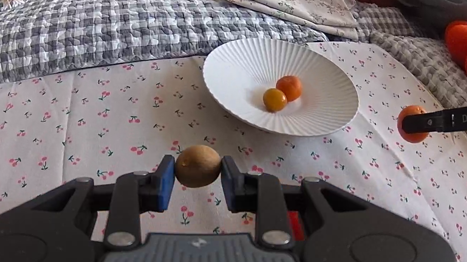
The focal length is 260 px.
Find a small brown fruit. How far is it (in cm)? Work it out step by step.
Position in the image: (197, 167)
Opposite edges: (197, 145), (197, 187)
Apparent span = 187 - 145 = 42 px
Actual span ≈ 2.3 cm
Distance = focal length · actual span / apparent span = 260 · 2.3 / 42 = 14.2 cm
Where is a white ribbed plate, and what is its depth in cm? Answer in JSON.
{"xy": [241, 68], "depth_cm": 37.6}
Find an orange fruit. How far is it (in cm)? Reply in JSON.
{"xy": [289, 84], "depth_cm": 33.4}
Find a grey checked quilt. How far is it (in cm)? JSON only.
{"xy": [92, 17], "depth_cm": 40.4}
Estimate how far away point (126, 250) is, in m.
0.058
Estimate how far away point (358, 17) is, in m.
0.531
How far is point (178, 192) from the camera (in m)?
0.244
